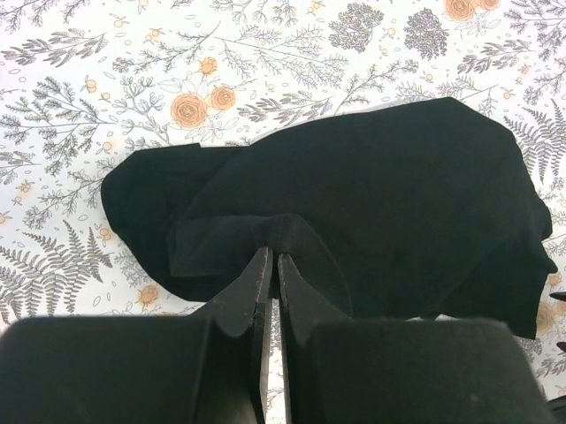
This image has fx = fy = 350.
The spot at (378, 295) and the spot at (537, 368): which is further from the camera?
The spot at (537, 368).
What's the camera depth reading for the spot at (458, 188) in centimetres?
38.1 cm.
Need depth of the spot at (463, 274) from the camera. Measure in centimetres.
38.4 cm.
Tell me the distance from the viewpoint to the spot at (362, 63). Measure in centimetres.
41.1 cm.
